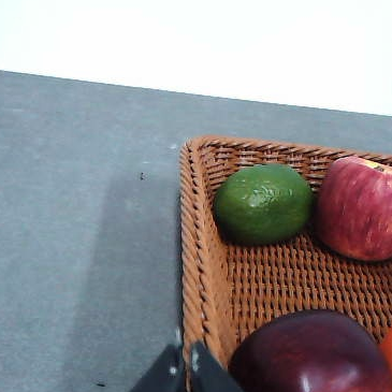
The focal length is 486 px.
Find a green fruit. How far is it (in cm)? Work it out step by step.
Location: (262, 203)
Opposite edges: (213, 204), (312, 204)
Apparent span = 312 - 213 = 99 px
Physical span ~ 7.3 cm
Distance = focal length * physical span / apparent span = 486 * 7.3 / 99 = 35.8 cm
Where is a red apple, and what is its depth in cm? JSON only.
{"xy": [368, 207], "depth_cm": 32.5}
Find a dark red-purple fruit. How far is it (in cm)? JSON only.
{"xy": [312, 375], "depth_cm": 19.0}
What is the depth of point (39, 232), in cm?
36.7
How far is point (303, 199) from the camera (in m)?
0.350
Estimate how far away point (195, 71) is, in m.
0.698
